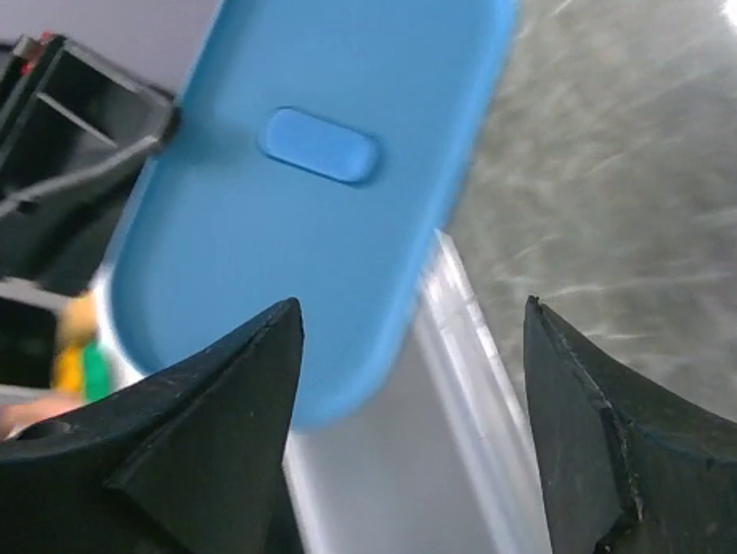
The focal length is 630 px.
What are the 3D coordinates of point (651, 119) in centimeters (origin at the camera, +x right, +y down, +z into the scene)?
(15.2, -8.5, 32.2)

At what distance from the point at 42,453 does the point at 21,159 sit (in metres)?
0.229

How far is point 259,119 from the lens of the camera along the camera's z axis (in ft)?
0.727

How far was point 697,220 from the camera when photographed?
1.002ft

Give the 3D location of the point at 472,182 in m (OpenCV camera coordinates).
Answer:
(0.080, -0.073, 0.476)

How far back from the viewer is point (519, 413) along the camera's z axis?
0.456m

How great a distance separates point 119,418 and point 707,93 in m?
0.305

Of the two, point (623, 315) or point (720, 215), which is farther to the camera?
point (623, 315)

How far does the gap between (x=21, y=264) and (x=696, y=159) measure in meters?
0.313

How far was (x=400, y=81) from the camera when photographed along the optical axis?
215 millimetres

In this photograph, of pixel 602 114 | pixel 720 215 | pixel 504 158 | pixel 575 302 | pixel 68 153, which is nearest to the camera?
pixel 68 153

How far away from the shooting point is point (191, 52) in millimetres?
841

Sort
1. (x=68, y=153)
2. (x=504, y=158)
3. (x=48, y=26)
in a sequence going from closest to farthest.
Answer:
(x=68, y=153) < (x=504, y=158) < (x=48, y=26)

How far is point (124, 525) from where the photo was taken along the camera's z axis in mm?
71

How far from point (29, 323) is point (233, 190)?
0.148 meters

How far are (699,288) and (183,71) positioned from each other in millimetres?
754

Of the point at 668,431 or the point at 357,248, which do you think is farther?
the point at 357,248

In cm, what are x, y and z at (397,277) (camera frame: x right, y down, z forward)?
(1.0, 0.0, 20.9)

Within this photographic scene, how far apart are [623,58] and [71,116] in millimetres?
277

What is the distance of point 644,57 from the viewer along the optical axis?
32.1cm

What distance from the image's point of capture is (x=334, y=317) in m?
0.211

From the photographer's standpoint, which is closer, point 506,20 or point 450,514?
point 506,20

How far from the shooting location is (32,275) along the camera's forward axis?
281 millimetres
